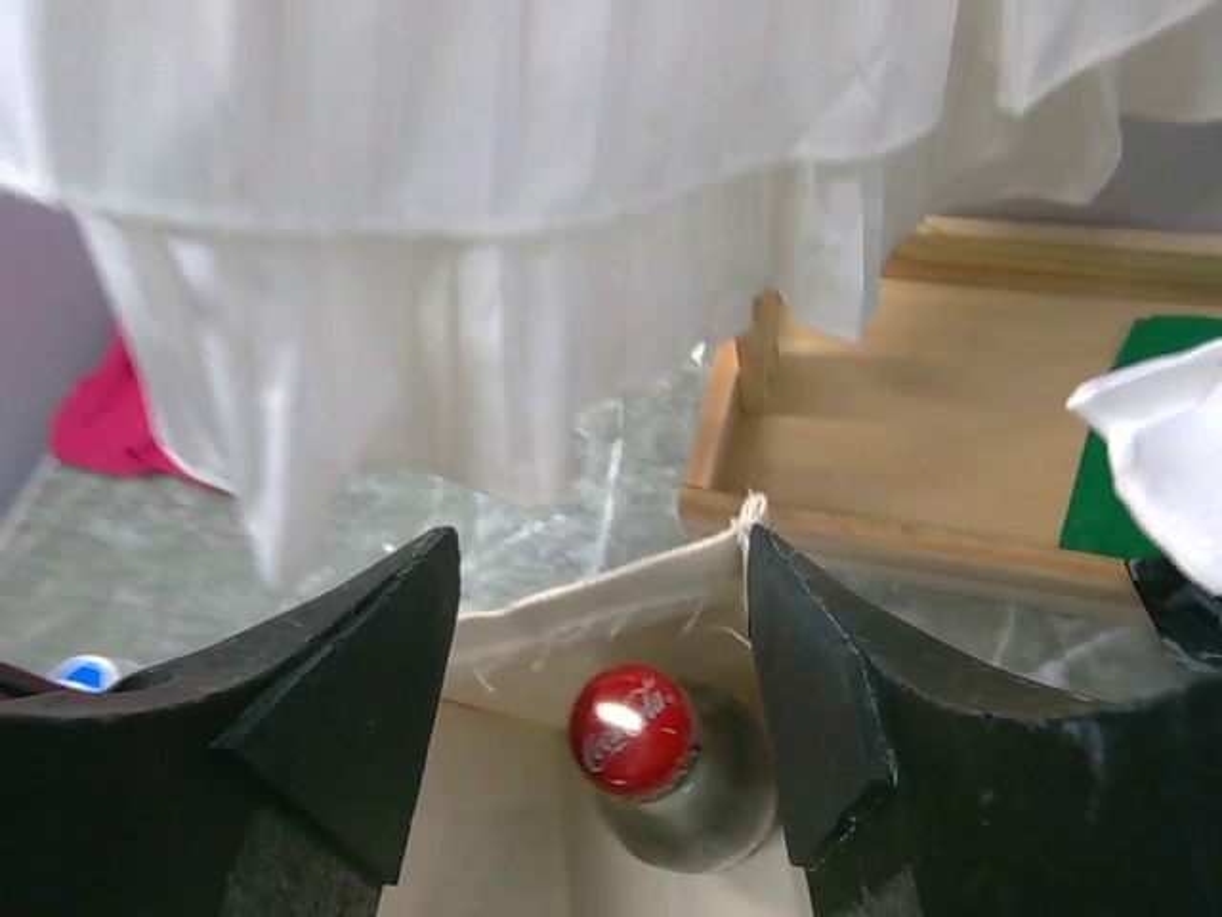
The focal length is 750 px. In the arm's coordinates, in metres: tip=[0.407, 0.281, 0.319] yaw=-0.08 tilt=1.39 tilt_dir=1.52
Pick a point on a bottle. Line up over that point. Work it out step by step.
Bottle: pixel (673, 753)
Going straight down, the gripper lands at: (674, 669)
Gap right in the image ≈ 0.010 m
Gap up in the image ≈ -0.035 m
Image right, in the arm's axes = (cos(yaw), sin(yaw)) = (cos(-0.08), sin(-0.08)) = (0.997, -0.080)
Image up, in the arm's axes = (-sin(yaw), cos(yaw)) = (0.080, 0.997)
Move = gap right × image right + gap up × image up = 0.010 × (0.997, -0.080) + (-0.035) × (0.080, 0.997) = (0.007, -0.036) m
Goal = tip + move = (0.407, 0.281) + (0.007, -0.036) = (0.414, 0.245) m
Distance to move = √(0.007² + (-0.036)²) = 0.037 m
Lined up already (within 0.02 m)? 0.037 ≥ 0.02, so no
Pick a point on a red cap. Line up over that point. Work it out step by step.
Red cap: pixel (631, 721)
Going straight down, the gripper lands at: (674, 669)
Gap right in the image ≈ 0.001 m
Gap up in the image ≈ -0.029 m
Image right, in the arm's axes = (cos(yaw), sin(yaw)) = (cos(-0.08), sin(-0.08)) = (0.997, -0.080)
Image up, in the arm's axes = (-sin(yaw), cos(yaw)) = (0.080, 0.997)
Move = gap right × image right + gap up × image up = 0.001 × (0.997, -0.080) + (-0.029) × (0.080, 0.997) = (-0.001, -0.029) m
Goal = tip + move = (0.407, 0.281) + (-0.001, -0.029) = (0.406, 0.252) m
Distance to move = √((-0.001)² + (-0.029)²) = 0.029 m
Lined up already (within 0.02 m)? 0.029 ≥ 0.02, so no
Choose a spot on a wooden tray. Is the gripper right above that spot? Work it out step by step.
Wooden tray: pixel (913, 453)
Going straight down, the gripper lands at: (674, 669)
Gap right in the image ≈ 0.126 m
Gap up in the image ≈ 0.175 m
Image right, in the arm's axes = (cos(yaw), sin(yaw)) = (cos(-0.08), sin(-0.08)) = (0.997, -0.080)
Image up, in the arm's axes = (-sin(yaw), cos(yaw)) = (0.080, 0.997)
Move = gap right × image right + gap up × image up = 0.126 × (0.997, -0.080) + 0.175 × (0.080, 0.997) = (0.140, 0.164) m
Goal = tip + move = (0.407, 0.281) + (0.140, 0.164) = (0.547, 0.445) m
Distance to move = √(0.140² + 0.164²) = 0.216 m
Lined up (within 0.02 m)? 0.216 ≥ 0.02, so no
